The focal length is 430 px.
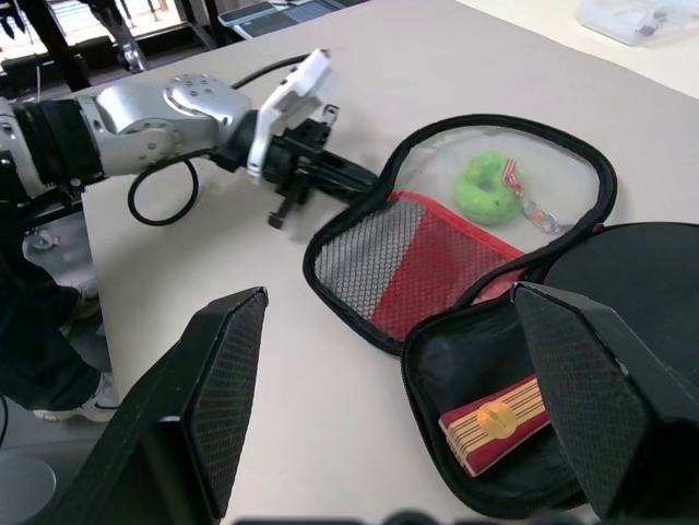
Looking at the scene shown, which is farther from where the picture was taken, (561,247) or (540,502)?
(561,247)

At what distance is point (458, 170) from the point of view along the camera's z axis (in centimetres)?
38.0

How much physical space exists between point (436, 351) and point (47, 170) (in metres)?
0.285

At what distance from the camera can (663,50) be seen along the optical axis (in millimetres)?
501

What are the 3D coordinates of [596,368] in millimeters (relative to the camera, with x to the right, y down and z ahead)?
(42, 18, 71)

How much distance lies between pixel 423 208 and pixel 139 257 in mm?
241

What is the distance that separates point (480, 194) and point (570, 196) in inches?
2.83

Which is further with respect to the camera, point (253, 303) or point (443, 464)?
point (443, 464)

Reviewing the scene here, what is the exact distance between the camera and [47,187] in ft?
0.979

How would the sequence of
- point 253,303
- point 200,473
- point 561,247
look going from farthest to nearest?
point 561,247
point 253,303
point 200,473

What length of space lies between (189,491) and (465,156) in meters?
0.374

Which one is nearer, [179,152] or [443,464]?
[443,464]

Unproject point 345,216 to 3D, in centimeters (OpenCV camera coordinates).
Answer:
(0.2, -3.8, 35.5)

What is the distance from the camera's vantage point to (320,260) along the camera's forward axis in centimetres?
33.2

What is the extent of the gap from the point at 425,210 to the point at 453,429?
18.4 centimetres

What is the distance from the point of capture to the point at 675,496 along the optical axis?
61 millimetres

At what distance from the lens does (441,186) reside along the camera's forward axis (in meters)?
0.370

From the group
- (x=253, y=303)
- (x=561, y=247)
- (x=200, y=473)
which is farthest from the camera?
(x=561, y=247)

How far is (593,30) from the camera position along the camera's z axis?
0.547 meters

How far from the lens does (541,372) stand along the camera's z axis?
0.093m

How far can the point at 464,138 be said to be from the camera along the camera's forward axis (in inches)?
16.08

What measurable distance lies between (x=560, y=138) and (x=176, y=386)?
16.18 inches

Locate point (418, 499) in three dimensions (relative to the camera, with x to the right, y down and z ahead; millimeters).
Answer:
(40, 126, 227)
